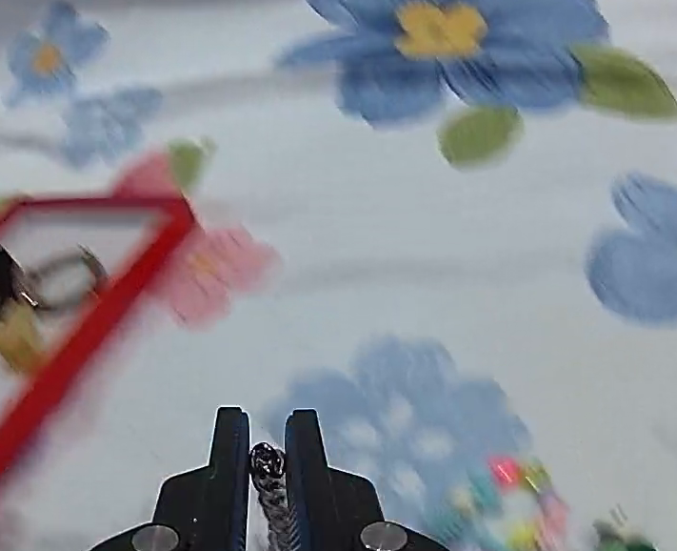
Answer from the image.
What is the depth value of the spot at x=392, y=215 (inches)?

Roughly 13.3 in.

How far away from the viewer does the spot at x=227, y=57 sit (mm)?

About 512 mm.

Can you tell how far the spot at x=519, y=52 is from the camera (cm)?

Depth: 42.0 cm.

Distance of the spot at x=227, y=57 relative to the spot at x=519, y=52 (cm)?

Around 26.3 cm.

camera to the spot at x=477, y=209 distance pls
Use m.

The depth is 0.326 m.

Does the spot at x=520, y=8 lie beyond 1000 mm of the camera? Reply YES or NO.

NO.

